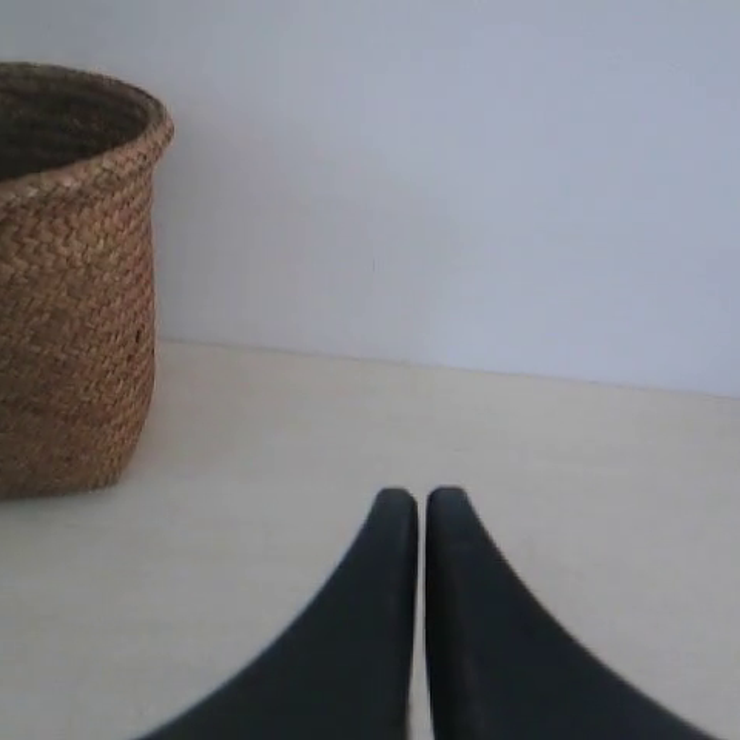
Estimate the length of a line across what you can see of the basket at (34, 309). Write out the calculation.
Real size ≈ 30.1 cm
Edge pixels: (57, 68), (57, 494)
Size in pixels = 494 − 68 = 426 px
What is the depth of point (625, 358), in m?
0.698
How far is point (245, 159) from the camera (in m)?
0.597
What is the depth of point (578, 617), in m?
0.490
